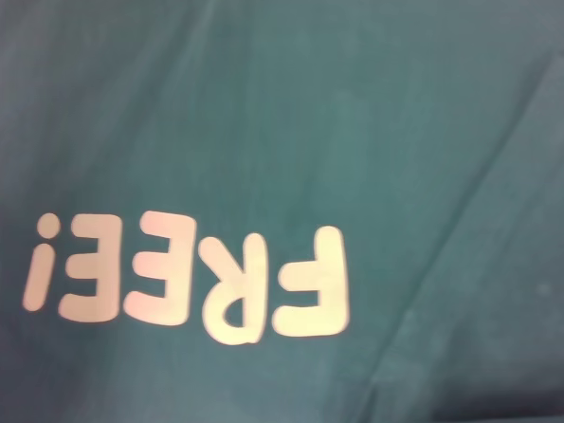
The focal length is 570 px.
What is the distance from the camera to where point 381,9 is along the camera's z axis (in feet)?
0.875

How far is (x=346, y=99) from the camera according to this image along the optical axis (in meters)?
0.266

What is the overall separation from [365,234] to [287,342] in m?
0.060

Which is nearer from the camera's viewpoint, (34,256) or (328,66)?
(328,66)

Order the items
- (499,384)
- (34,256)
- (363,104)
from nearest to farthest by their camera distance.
(499,384)
(363,104)
(34,256)

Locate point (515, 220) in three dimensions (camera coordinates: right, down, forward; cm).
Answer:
(9.4, 0.4, 23.3)

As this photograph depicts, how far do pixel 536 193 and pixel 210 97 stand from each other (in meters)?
0.159

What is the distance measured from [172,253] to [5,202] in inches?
4.48

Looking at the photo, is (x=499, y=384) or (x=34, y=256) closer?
(x=499, y=384)

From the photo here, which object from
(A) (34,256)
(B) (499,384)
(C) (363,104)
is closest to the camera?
(B) (499,384)

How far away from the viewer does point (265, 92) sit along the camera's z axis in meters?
0.281

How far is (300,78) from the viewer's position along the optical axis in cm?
27.6

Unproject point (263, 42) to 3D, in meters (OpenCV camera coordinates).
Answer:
(-0.009, -0.084, 0.286)

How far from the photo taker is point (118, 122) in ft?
1.015

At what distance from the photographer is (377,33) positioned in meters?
0.266

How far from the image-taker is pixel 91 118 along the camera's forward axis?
0.316m

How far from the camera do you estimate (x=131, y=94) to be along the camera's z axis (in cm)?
31.0

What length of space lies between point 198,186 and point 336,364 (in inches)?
4.28

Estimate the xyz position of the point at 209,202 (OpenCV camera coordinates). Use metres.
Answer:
(-0.036, -0.004, 0.283)

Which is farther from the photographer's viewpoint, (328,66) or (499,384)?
(328,66)

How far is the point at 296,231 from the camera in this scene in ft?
0.870

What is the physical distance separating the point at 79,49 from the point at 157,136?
7.7cm

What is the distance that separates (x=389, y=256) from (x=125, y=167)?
147 millimetres
